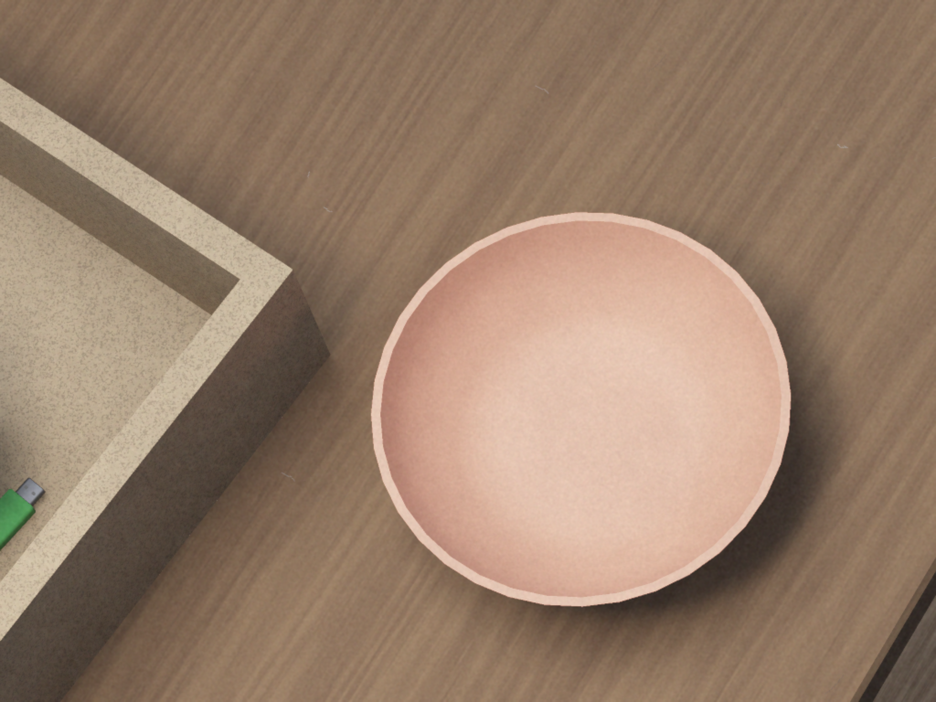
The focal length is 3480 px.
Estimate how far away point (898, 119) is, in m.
1.199
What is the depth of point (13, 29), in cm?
125.6
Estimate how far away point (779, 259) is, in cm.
118.5
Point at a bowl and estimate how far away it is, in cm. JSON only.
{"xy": [580, 409], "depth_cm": 117.0}
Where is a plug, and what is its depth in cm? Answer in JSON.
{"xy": [17, 509], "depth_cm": 117.8}
